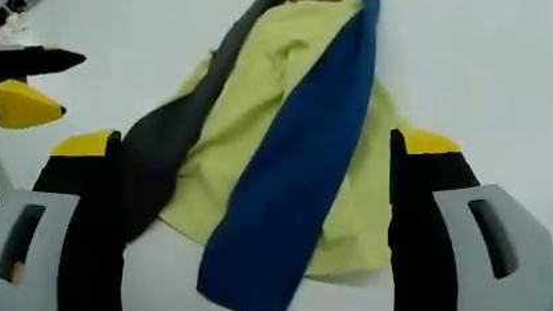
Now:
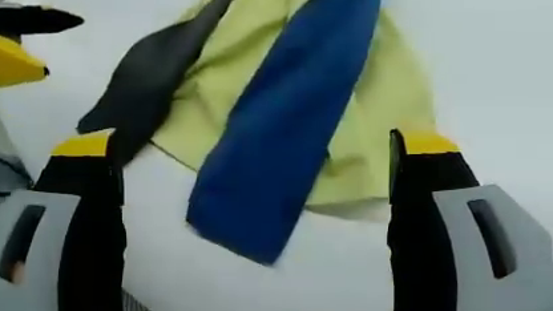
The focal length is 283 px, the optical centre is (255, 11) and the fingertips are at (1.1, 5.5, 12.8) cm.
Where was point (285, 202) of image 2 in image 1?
[286, 270]
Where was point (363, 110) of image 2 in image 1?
[355, 193]
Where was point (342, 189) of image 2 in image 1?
[336, 261]
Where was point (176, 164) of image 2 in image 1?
[183, 238]
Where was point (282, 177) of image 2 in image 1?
[282, 251]
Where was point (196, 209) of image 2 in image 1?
[205, 277]
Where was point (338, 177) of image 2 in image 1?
[332, 251]
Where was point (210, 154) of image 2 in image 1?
[216, 230]
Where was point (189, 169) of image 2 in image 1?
[196, 243]
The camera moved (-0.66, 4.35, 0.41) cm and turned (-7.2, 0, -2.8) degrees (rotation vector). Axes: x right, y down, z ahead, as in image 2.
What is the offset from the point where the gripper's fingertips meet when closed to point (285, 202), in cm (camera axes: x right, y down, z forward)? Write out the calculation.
Match in image 1: (286, 270)
Lens distortion: large, but it mostly cancels out here
Corrected for the turn = (286, 270) rotated by (7.2, 0, 2.8) degrees = (272, 212)
Parallax in x = 272 - 285 = -13 px
Pixels from centre = 272 - 255 = 17 px
Depth = (focal length × move right - pixels from centre × move ahead) / parallax = (283 × (-0.66) - 17 × 0.41) / (-13) = (-186.78 - 6.97) / (-13) = -193.75 / (-13) = 14.9 cm
Right of the camera ≈ 1.9 cm
Down from the camera ≈ 12.2 cm
From the fingertips = (right, down, depth) - fingertips = (1.9, 12.2, 14.9) - (1.1, 5.5, 12.8) = (0.8, 6.7, 2.1) cm
Between the fingers? no
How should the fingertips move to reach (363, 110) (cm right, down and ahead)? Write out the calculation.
Match in image 1: (355, 193)
Lens distortion: too large to triangulate
Depth ≈ 18.5 cm
Right of the camera ≈ 7.8 cm
Down from the camera ≈ 7.2 cm
From the fingertips = (right, down, depth) - fingertips = (7.8, 7.2, 18.5) - (1.1, 5.5, 12.8) = (6.7, 1.7, 5.7) cm
Between the fingers? no
